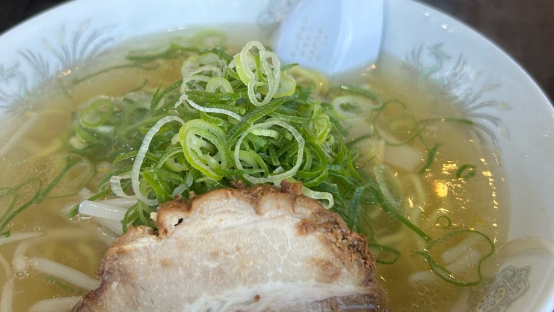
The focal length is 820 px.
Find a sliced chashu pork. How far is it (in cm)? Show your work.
Position in the image: (227, 282)
Endpoints: (71, 311), (370, 255)
Span in the image = sqrt((370 - 71)^2 + (311 - 255)^2) = 304 px
Real span ≈ 9.2 cm
Depth = focal length * real span / span in the image = 820 * 9.2 / 304 = 24.8 cm
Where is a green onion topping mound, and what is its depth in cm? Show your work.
Position in the image: (219, 134)
Endpoints: (71, 137), (340, 132)
Span in the image = sqrt((340 - 71)^2 + (137 - 132)^2) = 269 px
Real span ≈ 9.1 cm
Depth = focal length * real span / span in the image = 820 * 9.1 / 269 = 27.7 cm
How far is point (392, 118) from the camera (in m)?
0.33
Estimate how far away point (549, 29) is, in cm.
38.6
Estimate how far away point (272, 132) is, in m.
0.27
